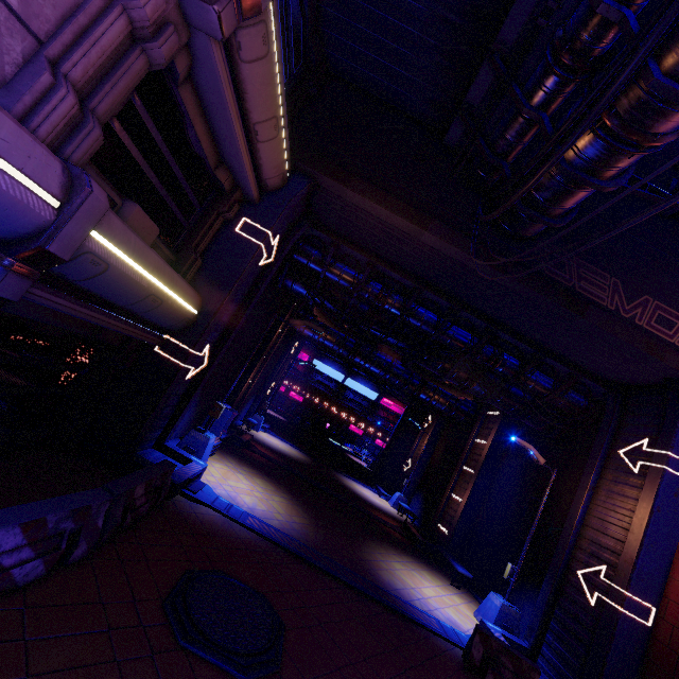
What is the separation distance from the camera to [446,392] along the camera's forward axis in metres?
22.7

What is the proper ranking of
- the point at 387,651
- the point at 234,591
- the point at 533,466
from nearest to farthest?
the point at 234,591 < the point at 387,651 < the point at 533,466

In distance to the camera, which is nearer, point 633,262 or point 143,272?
point 143,272

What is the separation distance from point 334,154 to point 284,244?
10.9 feet

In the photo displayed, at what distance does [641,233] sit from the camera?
10.5 m

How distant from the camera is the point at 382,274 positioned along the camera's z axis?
1295cm

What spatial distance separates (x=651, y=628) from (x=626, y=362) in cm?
689

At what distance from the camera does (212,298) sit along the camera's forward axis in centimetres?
902

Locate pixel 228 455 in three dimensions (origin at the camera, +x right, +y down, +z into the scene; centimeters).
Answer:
(-472, 495, 1447)

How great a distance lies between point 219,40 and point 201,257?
5.06 meters

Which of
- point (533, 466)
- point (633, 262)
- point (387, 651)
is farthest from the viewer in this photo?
point (533, 466)

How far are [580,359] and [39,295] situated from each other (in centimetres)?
1427

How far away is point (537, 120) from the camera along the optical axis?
7.38 metres

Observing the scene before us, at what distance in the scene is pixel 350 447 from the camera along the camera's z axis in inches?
2250

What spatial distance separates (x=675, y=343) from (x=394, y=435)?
99.6ft

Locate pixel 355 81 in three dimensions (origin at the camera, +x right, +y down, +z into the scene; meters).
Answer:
(0.50, -7.88, 10.35)

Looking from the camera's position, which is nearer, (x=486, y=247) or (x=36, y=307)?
(x=36, y=307)

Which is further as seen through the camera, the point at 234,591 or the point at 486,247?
the point at 486,247

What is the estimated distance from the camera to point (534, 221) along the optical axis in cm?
898

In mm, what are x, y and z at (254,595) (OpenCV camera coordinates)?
(-1573, 4720, 6254)

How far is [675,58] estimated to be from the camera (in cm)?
505

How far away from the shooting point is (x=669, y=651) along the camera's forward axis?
8.01 m

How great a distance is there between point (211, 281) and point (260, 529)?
6.77m
